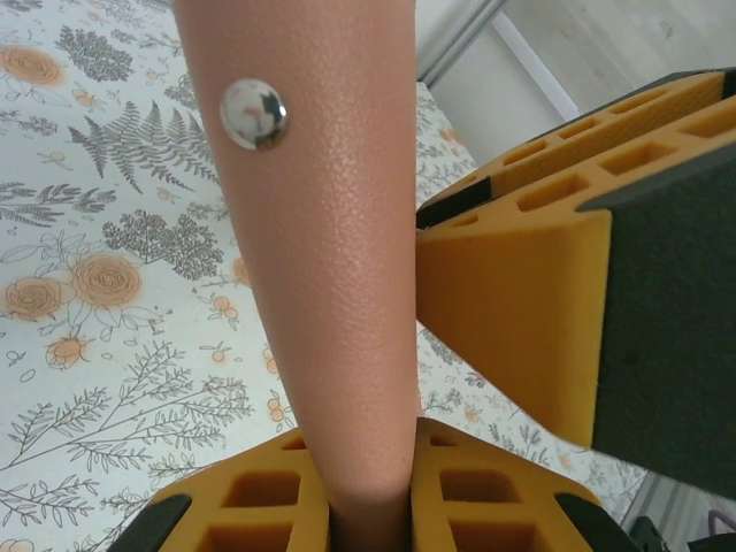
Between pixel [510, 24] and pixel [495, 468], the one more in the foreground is pixel [495, 468].
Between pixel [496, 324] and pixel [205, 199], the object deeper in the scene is pixel [205, 199].
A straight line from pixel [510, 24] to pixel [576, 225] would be 87 cm long.
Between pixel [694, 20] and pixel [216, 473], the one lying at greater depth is pixel [694, 20].
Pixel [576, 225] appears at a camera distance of 5 cm.
